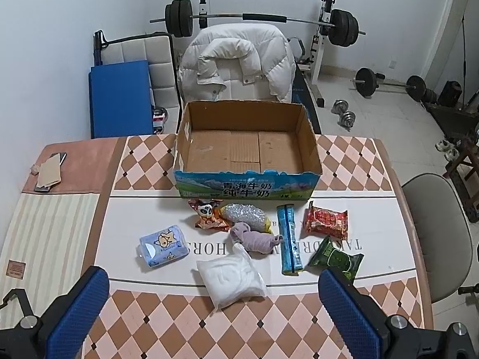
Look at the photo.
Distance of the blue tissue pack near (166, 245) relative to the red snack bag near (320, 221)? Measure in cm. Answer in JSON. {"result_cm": 34.5}
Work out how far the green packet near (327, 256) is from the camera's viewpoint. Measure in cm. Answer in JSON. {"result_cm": 48.0}
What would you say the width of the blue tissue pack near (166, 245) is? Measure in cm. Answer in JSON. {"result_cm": 9.7}
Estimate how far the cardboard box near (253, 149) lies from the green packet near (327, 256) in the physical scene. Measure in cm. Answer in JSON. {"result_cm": 34.9}
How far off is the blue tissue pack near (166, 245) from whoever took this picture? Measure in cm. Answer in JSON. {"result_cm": 53.0}
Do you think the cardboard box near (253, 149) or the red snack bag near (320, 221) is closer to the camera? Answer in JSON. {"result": "red snack bag"}
